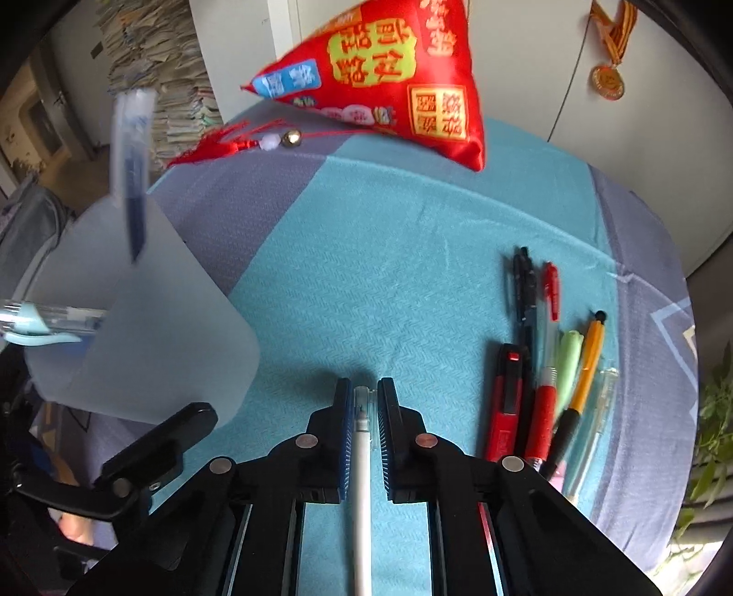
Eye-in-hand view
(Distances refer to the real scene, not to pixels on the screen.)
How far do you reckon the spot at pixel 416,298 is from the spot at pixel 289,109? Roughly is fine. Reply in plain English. ~280 millimeters
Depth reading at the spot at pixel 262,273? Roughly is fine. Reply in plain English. Close to 161 millimeters.
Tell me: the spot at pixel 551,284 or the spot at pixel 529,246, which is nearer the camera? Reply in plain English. The spot at pixel 551,284 is closer to the camera.
